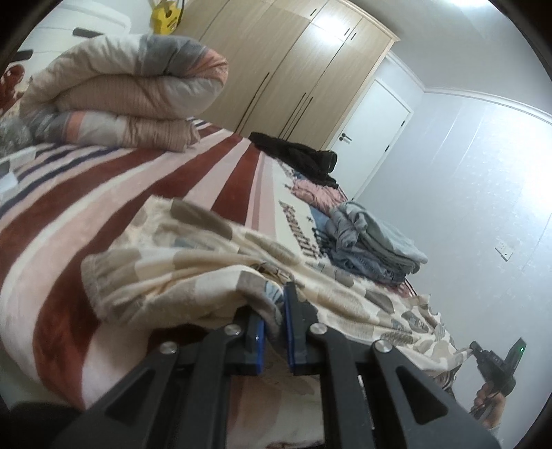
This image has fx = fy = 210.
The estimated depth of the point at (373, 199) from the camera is 106.2 in.
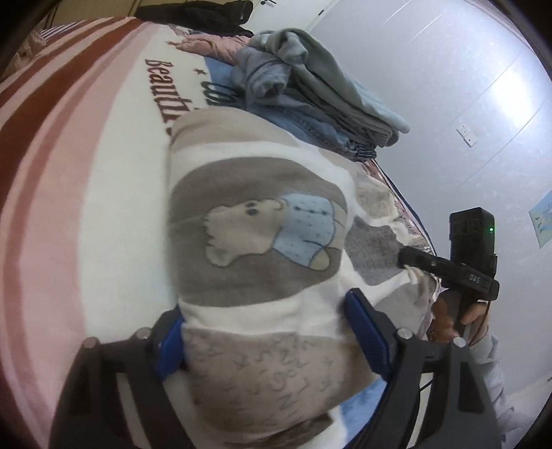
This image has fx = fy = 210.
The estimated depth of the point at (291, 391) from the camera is 2.8 in.
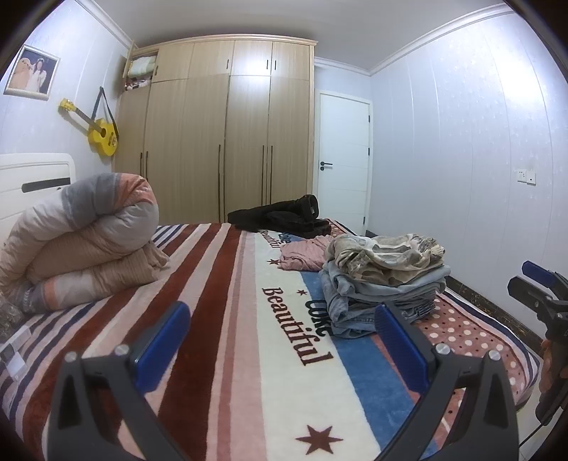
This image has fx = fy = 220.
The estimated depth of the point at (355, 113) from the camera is 99.2 in.
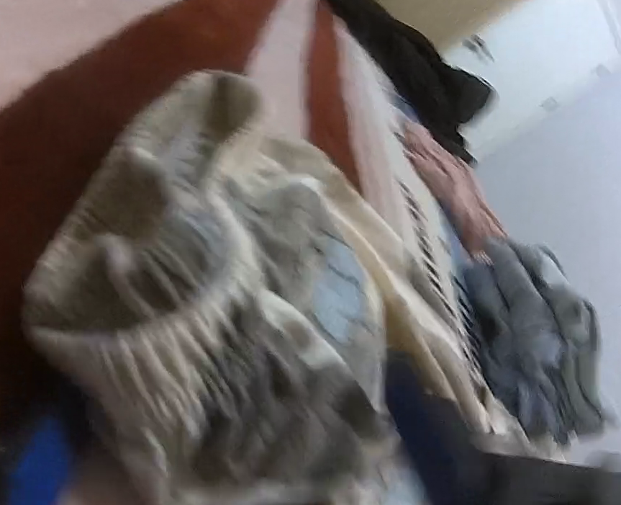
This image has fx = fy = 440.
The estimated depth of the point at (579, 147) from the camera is 93.4 in.
